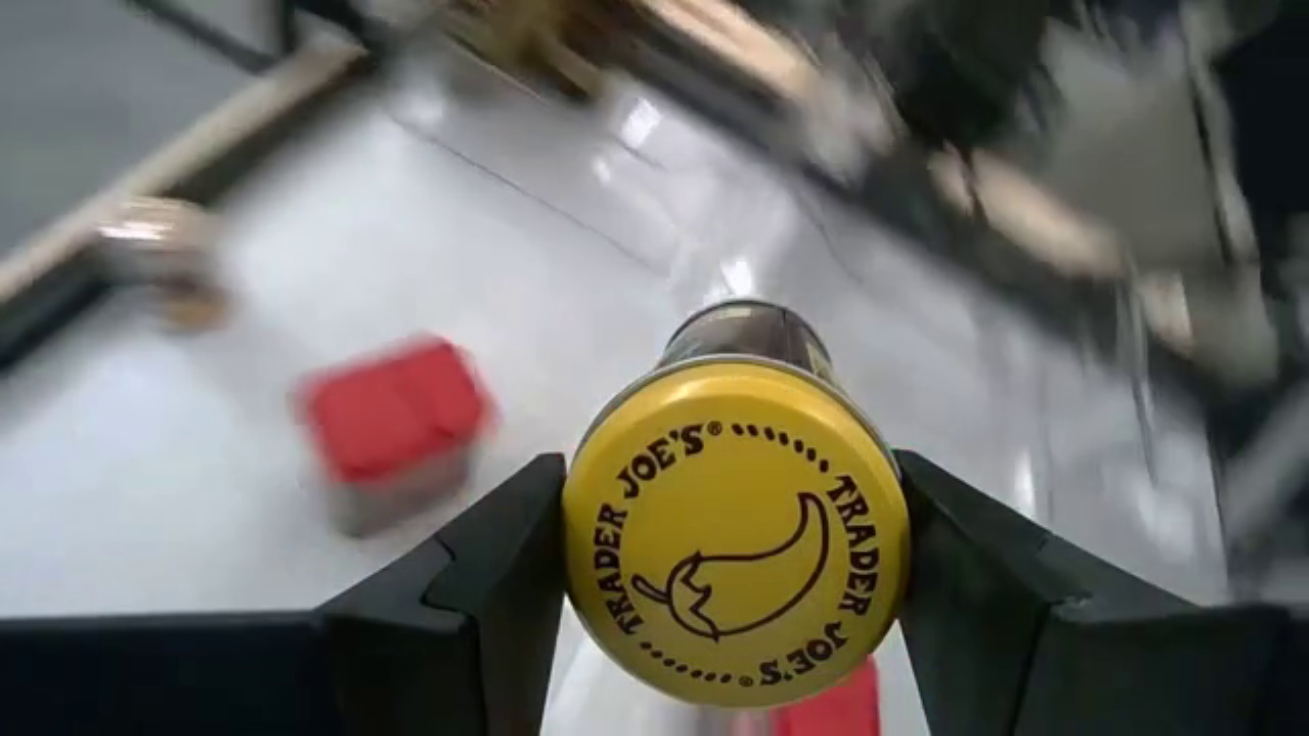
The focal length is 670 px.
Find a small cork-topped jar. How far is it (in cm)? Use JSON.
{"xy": [156, 234], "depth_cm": 28.4}
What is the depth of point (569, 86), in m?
0.504
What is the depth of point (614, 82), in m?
0.527
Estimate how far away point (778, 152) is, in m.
0.548
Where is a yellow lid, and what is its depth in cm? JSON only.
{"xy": [739, 514], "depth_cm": 8.5}
